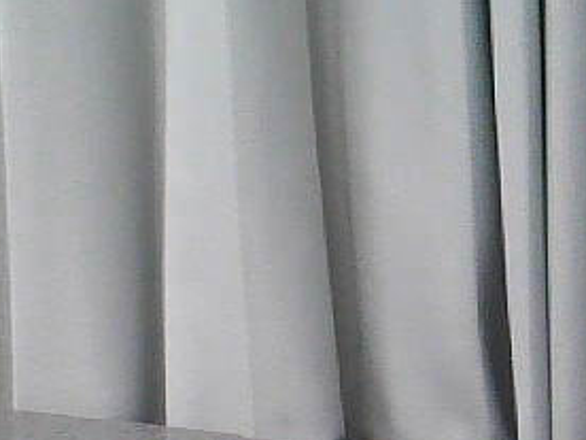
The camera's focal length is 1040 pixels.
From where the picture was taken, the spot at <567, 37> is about 642 mm away.
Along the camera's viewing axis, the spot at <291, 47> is 684 mm out.
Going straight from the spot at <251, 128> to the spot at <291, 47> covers 59 mm.
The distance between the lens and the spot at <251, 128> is 678 mm.
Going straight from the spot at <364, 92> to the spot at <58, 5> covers 217 mm.
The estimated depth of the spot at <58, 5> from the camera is 723 mm.
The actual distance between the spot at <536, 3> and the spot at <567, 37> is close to 29 mm.
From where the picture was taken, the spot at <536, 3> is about 649 mm away.
